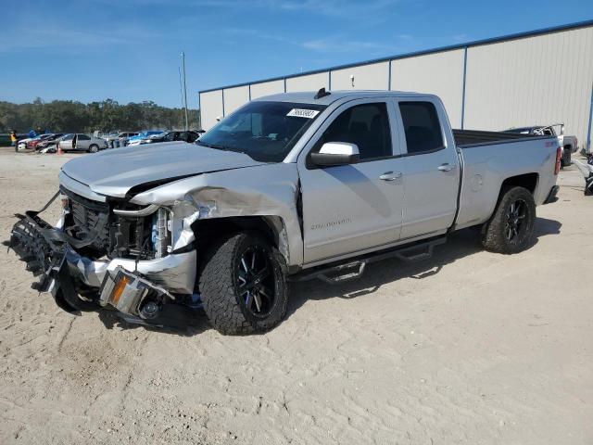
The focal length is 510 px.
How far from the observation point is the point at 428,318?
457 centimetres

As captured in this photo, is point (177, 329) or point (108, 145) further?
point (108, 145)

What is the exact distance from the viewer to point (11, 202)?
1035cm

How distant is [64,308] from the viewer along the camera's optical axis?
12.8 ft

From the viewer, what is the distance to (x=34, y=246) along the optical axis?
13.2 ft

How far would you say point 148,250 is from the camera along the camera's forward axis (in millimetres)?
3807

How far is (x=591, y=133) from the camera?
77.2 feet

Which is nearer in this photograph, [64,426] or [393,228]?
[64,426]

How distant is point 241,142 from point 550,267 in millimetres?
3966

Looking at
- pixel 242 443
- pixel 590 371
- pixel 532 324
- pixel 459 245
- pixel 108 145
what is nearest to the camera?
pixel 242 443

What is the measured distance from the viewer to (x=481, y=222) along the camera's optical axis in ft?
20.5

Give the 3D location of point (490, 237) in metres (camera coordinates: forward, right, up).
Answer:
(6.41, 2.43, -0.19)

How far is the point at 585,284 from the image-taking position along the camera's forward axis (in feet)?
17.9

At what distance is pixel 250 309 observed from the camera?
4137 millimetres

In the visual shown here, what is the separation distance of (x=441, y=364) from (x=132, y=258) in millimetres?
2413

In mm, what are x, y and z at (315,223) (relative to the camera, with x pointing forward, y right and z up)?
(4379, 162, -12)

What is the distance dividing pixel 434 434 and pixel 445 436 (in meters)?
0.06

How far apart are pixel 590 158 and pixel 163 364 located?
11.7m

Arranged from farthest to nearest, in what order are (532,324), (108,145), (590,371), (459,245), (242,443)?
1. (108,145)
2. (459,245)
3. (532,324)
4. (590,371)
5. (242,443)

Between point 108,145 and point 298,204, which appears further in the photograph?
point 108,145

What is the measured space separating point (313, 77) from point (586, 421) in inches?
1537

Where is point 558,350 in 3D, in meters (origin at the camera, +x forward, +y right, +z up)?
(3.97, 2.03, -1.00)

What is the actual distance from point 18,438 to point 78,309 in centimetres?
116
